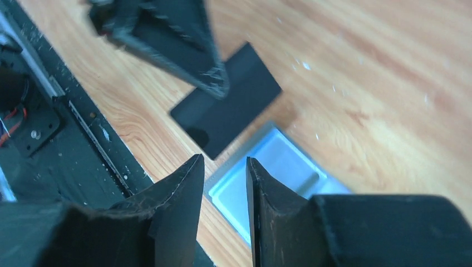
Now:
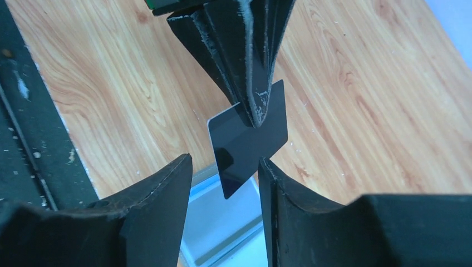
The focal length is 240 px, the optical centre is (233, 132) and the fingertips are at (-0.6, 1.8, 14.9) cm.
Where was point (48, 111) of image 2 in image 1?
[121, 144]
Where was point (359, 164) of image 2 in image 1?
[454, 73]
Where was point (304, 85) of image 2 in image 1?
[333, 16]
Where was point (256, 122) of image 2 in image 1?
[217, 96]
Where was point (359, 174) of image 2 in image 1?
[459, 87]
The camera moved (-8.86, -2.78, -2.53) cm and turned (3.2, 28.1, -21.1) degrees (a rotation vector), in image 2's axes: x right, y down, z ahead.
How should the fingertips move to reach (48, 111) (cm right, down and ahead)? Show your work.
Same point in image 1: (121, 144)
Lens distortion: small
Without the rotation = (121, 144) rotated by (-3.2, -28.1, 21.1) degrees = (-80, 76)
Shift in x = -80 − 48 = -128 px
Pixels from centre = -80 − 233 = -313 px
Depth = (focal length × move right − pixels from centre × move ahead) ÷ shift = (240 × (-8.86) − (-313) × (-2.53)) ÷ (-128) = (-2126.4 − 791.89) ÷ (-128) = -2918.29 ÷ (-128) = 22.8 cm
Right of the camera ≈ -17.8 cm
Down from the camera ≈ -2.0 cm
Offset = (right, down, depth) − fingertips = (-17.8, -2.0, 22.8) − (-0.6, 1.8, 14.9) = (-17.2, -3.8, 7.9) cm
Between the fingers? no
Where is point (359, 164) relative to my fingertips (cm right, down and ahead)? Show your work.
Same point in image 1: (454, 73)
Lens distortion: small
Without the rotation = (454, 73) rotated by (-3.2, -28.1, 21.1) degrees = (299, 144)
Shift in x = 299 − 359 = -60 px
Pixels from centre = 299 − 233 = 66 px
Depth = (focal length × move right − pixels from centre × move ahead) ÷ shift = (240 × (-8.86) − 66 × (-2.53)) ÷ (-60) = (-2126.4 − (-166.98)) ÷ (-60) = -1959.42 ÷ (-60) = 32.7 cm
Right of the camera ≈ 17.4 cm
Down from the camera ≈ 4.4 cm
Offset = (right, down, depth) − fingertips = (17.4, 4.4, 32.7) − (-0.6, 1.8, 14.9) = (18.0, 2.6, 17.8) cm
Between the fingers? no
